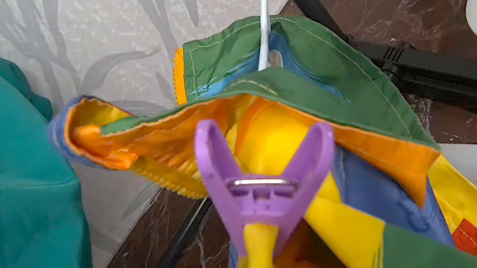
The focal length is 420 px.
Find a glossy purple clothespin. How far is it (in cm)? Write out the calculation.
Pixel: (252, 198)
Opposite edges: (206, 187), (318, 189)
Size in pixels = sqrt((318 - 206)^2 + (189 - 187)^2) = 112 px
Real size: about 2.4 cm
Depth = focal length * real size / size in pixels = 420 * 2.4 / 112 = 9.0 cm
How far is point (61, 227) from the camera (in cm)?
26.0
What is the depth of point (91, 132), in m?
0.121
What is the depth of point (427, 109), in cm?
42.5
